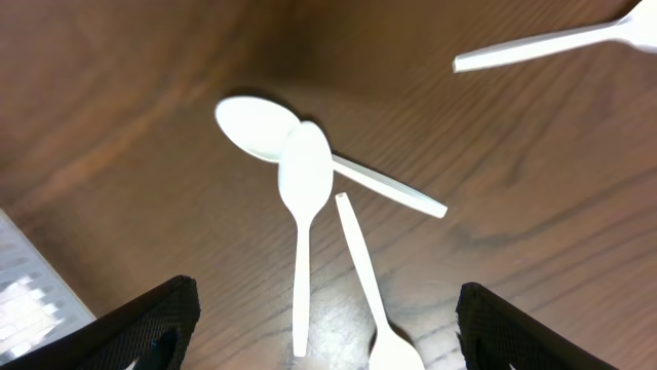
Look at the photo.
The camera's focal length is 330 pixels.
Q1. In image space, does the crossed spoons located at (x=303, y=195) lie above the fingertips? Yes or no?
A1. Yes.

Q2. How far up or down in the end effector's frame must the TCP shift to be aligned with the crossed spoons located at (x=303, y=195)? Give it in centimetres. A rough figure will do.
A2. The up/down move of the end effector in its own frame that lines it up with the crossed spoons located at (x=303, y=195) is 3 centimetres down.

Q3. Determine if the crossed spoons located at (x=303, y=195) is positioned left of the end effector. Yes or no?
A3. yes

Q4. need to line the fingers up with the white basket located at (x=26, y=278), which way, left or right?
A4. To center on the white basket located at (x=26, y=278), the arm must translate left.

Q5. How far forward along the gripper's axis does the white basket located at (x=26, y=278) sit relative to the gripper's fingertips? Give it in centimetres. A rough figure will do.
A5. Looking down the gripper's axis, the fingertips are behind the white basket located at (x=26, y=278) by 12 centimetres.

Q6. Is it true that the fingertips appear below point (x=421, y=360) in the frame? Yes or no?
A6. No.

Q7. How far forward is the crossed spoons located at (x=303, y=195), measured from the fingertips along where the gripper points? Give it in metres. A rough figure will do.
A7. The approach depth from the fingertips to the crossed spoons located at (x=303, y=195) is about 0.13 metres.

